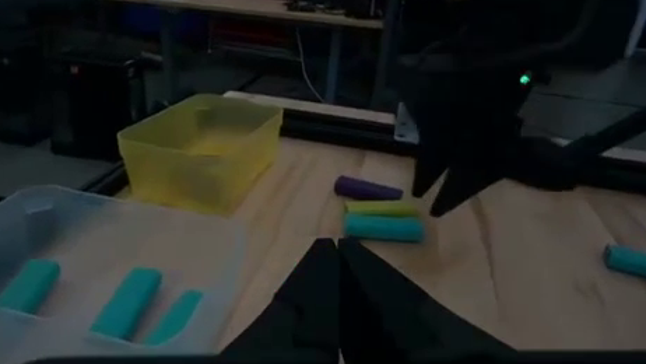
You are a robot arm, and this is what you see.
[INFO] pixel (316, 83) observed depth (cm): 333.8
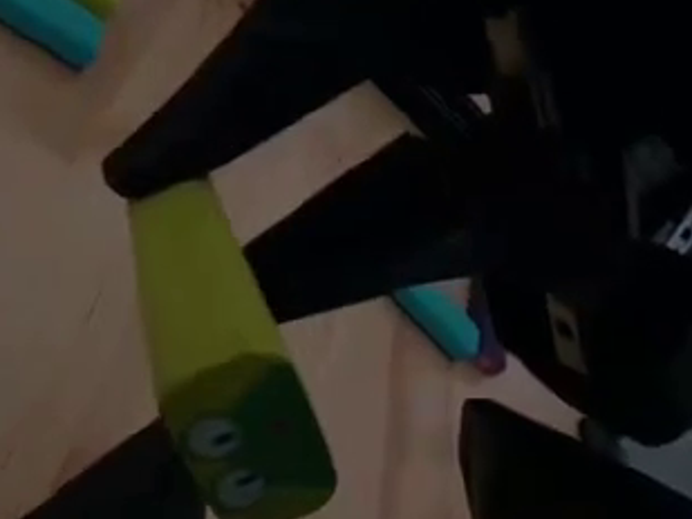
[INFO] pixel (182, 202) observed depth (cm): 10.7
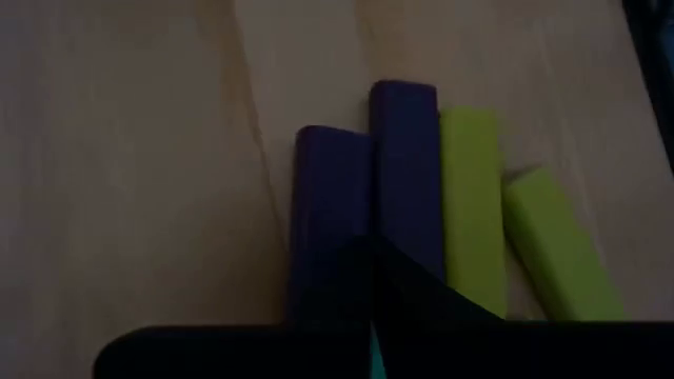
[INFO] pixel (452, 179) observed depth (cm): 11.8
